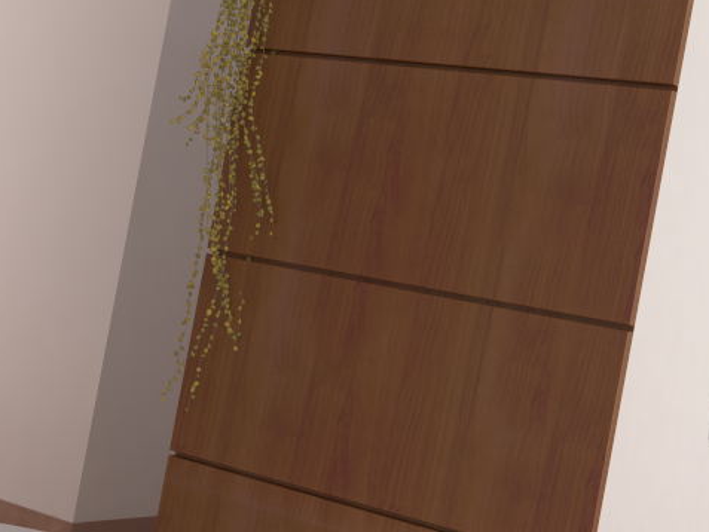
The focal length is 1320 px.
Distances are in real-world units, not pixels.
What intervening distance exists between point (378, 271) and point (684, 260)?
1.80 ft

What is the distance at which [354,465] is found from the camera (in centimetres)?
237

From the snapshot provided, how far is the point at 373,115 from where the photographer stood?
2.43m

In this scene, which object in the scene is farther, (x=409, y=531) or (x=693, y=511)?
(x=693, y=511)

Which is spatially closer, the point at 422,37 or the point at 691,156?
the point at 691,156

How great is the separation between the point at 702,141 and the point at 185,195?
3305mm

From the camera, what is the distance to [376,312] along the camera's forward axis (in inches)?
93.8

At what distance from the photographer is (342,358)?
2.41m

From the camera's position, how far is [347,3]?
2.49 meters

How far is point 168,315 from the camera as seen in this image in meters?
5.33

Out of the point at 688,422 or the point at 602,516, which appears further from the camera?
the point at 688,422

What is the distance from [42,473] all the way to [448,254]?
3.28 metres

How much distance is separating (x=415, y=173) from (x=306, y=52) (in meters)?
0.35

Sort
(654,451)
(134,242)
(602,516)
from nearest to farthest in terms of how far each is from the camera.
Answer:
1. (602,516)
2. (654,451)
3. (134,242)

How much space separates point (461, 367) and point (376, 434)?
207mm

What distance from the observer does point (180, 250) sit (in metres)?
5.33

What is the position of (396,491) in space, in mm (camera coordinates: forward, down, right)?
(2320, 396, 74)

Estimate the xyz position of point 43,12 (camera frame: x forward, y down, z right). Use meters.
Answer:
(5.45, -1.01, -1.23)

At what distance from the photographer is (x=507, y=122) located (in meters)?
2.28

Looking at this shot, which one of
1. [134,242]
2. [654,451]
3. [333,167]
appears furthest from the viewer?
[134,242]

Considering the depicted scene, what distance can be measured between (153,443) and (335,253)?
10.2 ft

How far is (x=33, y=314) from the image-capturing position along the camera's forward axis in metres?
5.30

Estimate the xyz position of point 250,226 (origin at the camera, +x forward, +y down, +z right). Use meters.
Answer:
(2.56, -0.08, -0.20)
